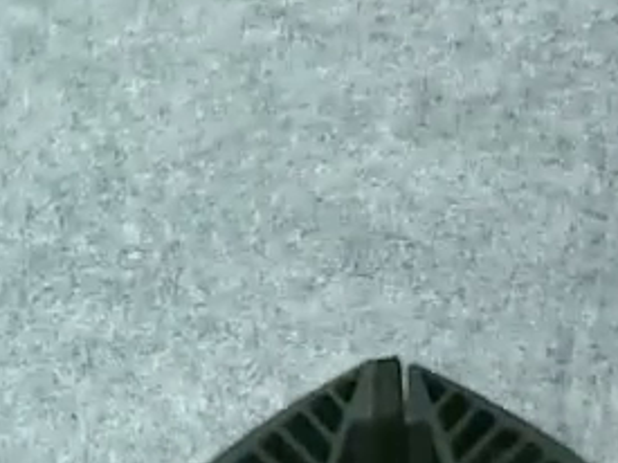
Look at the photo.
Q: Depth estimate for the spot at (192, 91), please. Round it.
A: 32 cm.
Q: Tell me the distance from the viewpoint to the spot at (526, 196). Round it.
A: 29 cm.
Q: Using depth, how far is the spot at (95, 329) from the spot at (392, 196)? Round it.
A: 10 cm.
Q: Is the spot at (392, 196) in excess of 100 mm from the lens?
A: Yep.
